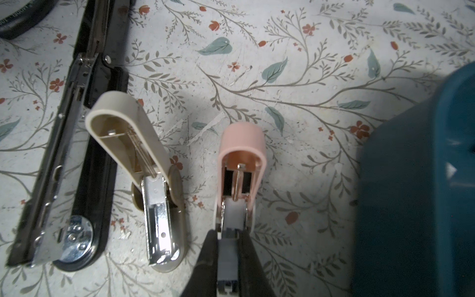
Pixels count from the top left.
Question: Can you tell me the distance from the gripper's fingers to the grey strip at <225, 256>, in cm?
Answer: The Euclidean distance from the gripper fingertips to the grey strip at <225, 256> is 1.9 cm.

